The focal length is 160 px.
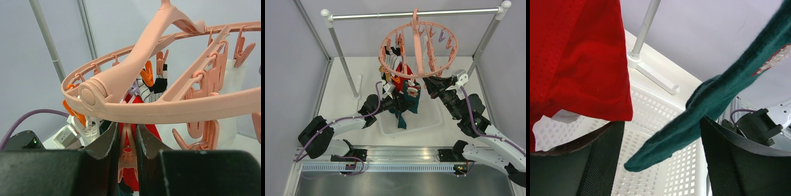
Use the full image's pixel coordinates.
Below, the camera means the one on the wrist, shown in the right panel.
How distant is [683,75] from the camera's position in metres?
0.637

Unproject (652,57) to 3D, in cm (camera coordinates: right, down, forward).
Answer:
(-4.1, -15.9, 62.0)

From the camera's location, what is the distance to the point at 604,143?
0.100 m

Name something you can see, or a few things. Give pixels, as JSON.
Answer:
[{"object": "red sock", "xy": [579, 61]}]

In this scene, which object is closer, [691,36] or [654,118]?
[654,118]

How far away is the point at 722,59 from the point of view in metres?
0.654

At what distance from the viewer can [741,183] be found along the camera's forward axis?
72 millimetres

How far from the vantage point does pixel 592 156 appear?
8.4cm

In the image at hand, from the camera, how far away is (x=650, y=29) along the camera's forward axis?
2.243 ft

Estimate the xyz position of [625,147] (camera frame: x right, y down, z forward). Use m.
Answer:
(-0.081, 0.105, 0.343)

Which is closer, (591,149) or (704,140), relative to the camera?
(591,149)

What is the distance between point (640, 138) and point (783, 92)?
625 mm

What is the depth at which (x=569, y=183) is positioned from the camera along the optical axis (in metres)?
0.067

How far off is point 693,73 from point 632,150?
0.492m

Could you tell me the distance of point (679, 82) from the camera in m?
0.591

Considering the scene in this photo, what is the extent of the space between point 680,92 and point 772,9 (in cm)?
39.7

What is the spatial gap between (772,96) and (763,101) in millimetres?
39

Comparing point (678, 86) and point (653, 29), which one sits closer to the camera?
point (678, 86)
